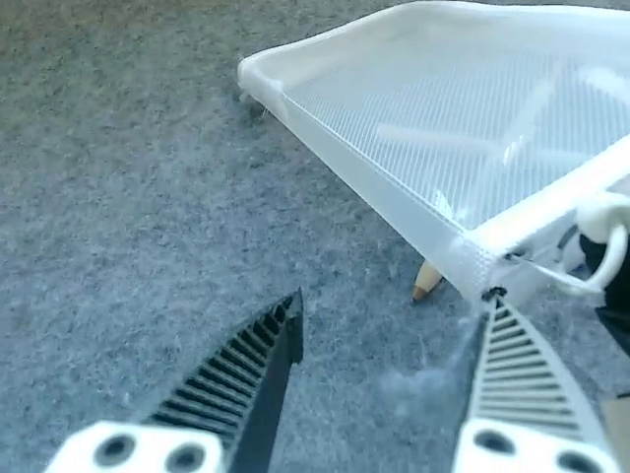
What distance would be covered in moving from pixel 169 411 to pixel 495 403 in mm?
62

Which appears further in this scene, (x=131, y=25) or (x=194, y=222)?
(x=131, y=25)

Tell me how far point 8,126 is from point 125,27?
0.378ft

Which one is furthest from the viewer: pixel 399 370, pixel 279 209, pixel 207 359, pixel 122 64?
pixel 122 64

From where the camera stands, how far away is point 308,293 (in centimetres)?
22.4

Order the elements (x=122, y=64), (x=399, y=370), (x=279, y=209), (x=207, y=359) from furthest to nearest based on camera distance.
(x=122, y=64)
(x=279, y=209)
(x=399, y=370)
(x=207, y=359)

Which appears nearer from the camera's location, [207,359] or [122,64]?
[207,359]

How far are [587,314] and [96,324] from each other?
23.8cm

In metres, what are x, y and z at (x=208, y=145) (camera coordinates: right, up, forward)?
(-0.068, 0.056, 0.280)

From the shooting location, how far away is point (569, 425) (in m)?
0.076

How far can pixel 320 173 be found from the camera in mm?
259

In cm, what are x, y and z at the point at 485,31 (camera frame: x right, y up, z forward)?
(11.2, 13.4, 29.5)

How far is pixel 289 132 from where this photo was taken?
0.278 m

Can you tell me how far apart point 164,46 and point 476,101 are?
0.227m

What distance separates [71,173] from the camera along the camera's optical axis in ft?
0.922

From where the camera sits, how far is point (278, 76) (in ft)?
0.959

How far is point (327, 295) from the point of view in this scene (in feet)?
0.730

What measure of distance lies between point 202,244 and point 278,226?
43mm

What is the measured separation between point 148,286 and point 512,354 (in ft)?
0.632

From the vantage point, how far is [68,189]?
10.84 inches

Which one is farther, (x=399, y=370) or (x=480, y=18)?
(x=480, y=18)

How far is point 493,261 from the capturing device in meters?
0.135

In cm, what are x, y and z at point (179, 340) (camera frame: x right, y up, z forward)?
(-6.8, -5.2, 22.1)
